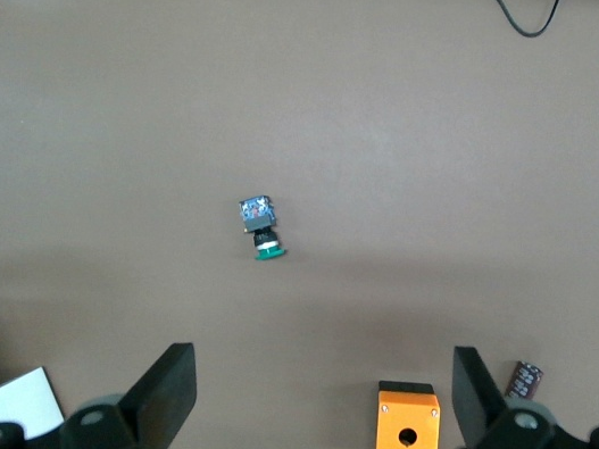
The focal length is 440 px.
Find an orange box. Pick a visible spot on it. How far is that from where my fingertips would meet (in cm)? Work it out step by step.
Where the fingertips would meet: pixel (328, 357), depth ~ 16.4 cm
Orange box: pixel (408, 408), depth ~ 51.5 cm
Forward = object depth - fingertip depth = 51.5 - 16.4 = 35.1 cm
Right of the fingertips ~ 7.1 cm
Down from the fingertips ~ 18.9 cm
Total distance = sqrt(forward**2 + right**2 + down**2) = sqrt(35.1**2 + 7.1**2 + 18.9**2) = 40.5 cm
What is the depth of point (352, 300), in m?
0.577
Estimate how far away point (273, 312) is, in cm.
58.0
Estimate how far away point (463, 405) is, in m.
0.133
